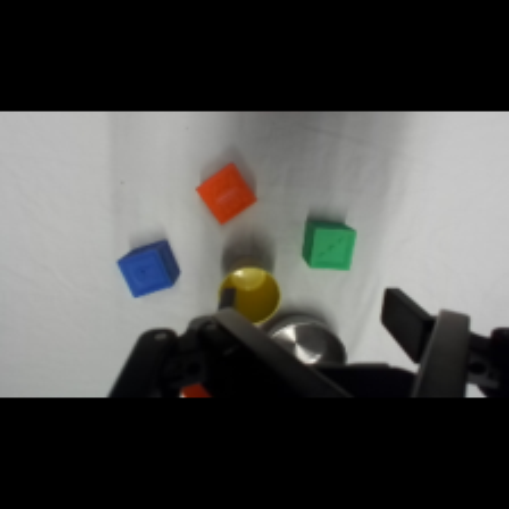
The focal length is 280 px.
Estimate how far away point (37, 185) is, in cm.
37.3
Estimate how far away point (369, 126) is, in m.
0.374
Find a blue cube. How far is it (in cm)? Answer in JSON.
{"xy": [148, 269], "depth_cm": 36.4}
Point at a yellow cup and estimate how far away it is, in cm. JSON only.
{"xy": [248, 294], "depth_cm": 42.0}
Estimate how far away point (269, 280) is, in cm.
40.2
